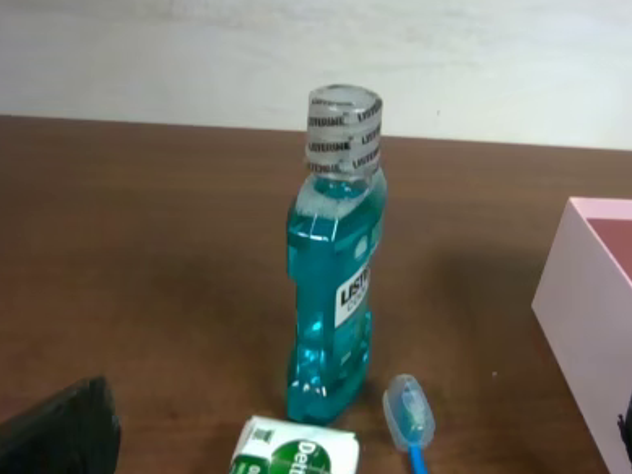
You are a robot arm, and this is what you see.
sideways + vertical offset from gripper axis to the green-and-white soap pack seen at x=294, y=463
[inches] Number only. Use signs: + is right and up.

[-1.4, -5.0]

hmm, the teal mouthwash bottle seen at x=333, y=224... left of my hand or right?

left

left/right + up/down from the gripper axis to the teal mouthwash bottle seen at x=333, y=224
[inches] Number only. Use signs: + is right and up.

[-0.7, -1.1]

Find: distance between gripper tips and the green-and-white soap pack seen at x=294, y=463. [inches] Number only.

6.2

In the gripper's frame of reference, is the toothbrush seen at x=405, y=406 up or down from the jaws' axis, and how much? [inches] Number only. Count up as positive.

-5.5

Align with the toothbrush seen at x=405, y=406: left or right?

right

